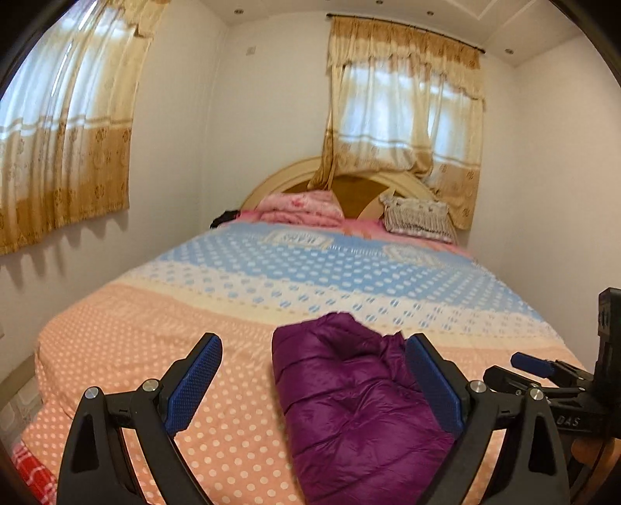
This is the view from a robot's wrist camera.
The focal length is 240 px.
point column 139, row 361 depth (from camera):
32.2cm
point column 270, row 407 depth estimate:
30.6cm
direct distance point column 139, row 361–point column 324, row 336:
34.0cm
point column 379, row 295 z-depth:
70.2cm
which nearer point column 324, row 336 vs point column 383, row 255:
point column 324, row 336
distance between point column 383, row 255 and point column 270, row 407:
91.4cm
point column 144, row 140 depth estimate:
127.7cm
